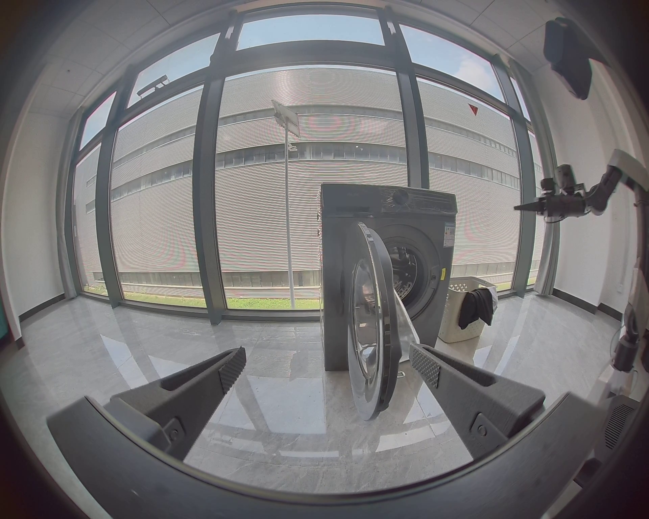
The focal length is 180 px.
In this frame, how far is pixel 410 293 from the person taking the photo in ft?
2.392

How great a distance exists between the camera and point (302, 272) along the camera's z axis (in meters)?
1.255

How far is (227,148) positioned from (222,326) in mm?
1309

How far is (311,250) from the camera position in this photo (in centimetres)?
122.4

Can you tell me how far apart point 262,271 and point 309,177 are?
2.440 feet

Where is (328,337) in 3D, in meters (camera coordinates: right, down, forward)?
(0.020, 0.333, 0.711)

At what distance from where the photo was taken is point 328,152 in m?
1.087

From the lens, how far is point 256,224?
1182 millimetres

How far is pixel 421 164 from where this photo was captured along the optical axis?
0.974 meters

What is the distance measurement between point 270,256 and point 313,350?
2.269ft

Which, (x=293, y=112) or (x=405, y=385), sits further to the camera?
(x=293, y=112)

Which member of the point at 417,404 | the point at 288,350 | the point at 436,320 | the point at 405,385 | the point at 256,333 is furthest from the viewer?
the point at 256,333

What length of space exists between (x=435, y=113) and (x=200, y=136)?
177.1 centimetres

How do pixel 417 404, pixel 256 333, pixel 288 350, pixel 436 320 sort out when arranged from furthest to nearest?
pixel 256 333 → pixel 288 350 → pixel 436 320 → pixel 417 404

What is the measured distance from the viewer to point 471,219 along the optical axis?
47.13 inches

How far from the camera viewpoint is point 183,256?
1178mm

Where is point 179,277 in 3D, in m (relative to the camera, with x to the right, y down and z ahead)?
(-1.218, 0.153, 1.224)

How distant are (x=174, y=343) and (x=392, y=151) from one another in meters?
2.000

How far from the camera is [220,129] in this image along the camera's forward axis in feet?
3.351

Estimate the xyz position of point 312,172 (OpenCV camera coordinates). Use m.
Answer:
(-0.080, -0.587, 1.114)

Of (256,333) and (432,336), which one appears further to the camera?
(256,333)

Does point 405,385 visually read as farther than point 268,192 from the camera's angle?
No

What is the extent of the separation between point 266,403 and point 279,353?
328 millimetres
